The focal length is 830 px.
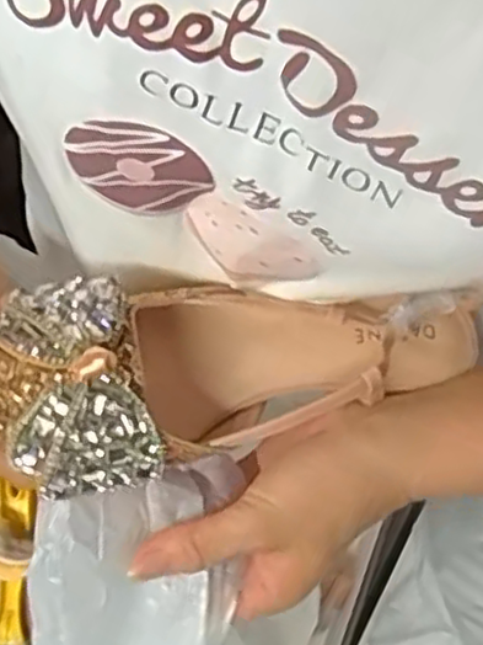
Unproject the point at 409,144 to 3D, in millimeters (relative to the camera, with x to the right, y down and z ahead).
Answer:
(50, -52, 250)

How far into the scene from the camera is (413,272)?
0.30 meters

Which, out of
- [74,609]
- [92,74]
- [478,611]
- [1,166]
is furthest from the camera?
[1,166]

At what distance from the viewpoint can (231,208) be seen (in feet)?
1.01

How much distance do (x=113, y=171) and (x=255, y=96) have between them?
0.225ft

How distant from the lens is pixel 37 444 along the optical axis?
30.7 cm

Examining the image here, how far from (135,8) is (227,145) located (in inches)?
2.07

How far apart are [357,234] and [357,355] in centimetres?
9.5

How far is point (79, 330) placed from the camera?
0.32 m

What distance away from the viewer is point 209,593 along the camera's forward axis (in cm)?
35.3

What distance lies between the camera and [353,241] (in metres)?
0.30

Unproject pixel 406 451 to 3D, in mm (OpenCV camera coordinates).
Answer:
(70, 54, 346)

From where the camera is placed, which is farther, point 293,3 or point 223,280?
point 223,280

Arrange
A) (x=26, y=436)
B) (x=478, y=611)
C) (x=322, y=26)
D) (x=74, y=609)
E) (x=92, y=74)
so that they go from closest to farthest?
(x=322, y=26), (x=92, y=74), (x=26, y=436), (x=74, y=609), (x=478, y=611)

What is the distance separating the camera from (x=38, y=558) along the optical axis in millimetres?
326

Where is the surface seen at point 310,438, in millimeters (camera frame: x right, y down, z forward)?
(30, 50, 354)

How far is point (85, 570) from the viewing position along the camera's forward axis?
0.33 metres

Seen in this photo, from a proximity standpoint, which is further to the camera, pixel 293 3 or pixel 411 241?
pixel 411 241

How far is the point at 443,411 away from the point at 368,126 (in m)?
0.15

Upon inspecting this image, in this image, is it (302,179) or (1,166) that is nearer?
(302,179)

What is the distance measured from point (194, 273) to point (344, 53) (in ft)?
0.51

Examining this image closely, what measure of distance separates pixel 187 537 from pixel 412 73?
201mm

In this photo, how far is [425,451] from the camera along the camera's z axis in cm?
34.7
